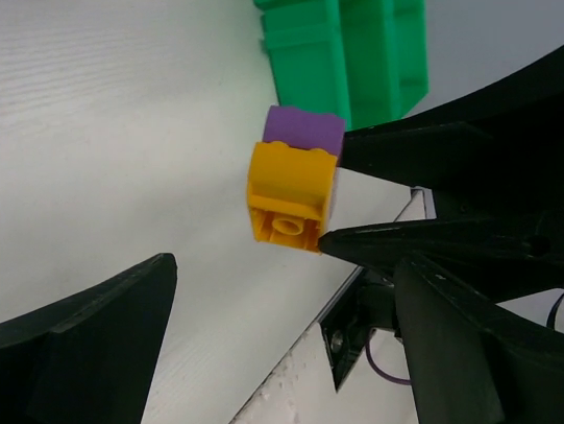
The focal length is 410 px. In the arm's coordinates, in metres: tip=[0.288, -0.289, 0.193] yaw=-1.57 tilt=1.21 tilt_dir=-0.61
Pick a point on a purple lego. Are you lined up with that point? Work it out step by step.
Purple lego: at (293, 126)
Going straight down, the gripper lands at: (54, 242)
Error right in the image ≈ 0.009 m
Error up in the image ≈ 0.051 m
Image right, in the arm's axes = (cos(yaw), sin(yaw)) = (cos(-1.57), sin(-1.57)) = (0.001, -1.000)
Image up, in the arm's axes = (-sin(yaw), cos(yaw)) = (1.000, 0.001)
Move = error right × image right + error up × image up = 0.009 × (0.001, -1.000) + 0.051 × (1.000, 0.001) = (0.051, -0.009) m
Target = tip + move = (0.288, -0.289) + (0.051, -0.009) = (0.339, -0.298) m
Length of the move = √(0.051² + (-0.009)²) = 0.052 m
Lined up (within 0.02 m)? 0.052 ≥ 0.02, so no
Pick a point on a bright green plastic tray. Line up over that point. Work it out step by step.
Bright green plastic tray: at (320, 38)
Going straight down, the gripper lands at: (54, 242)
Error right in the image ≈ 0.177 m
Error up in the image ≈ 0.167 m
Image right, in the arm's axes = (cos(yaw), sin(yaw)) = (cos(-1.57), sin(-1.57)) = (0.001, -1.000)
Image up, in the arm's axes = (-sin(yaw), cos(yaw)) = (1.000, 0.001)
Move = error right × image right + error up × image up = 0.177 × (0.001, -1.000) + 0.167 × (1.000, 0.001) = (0.167, -0.177) m
Target = tip + move = (0.288, -0.289) + (0.167, -0.177) = (0.455, -0.466) m
Length of the move = √(0.167² + (-0.177)²) = 0.243 m
Lined up to begin with (within 0.02 m)? 0.243 ≥ 0.02, so no
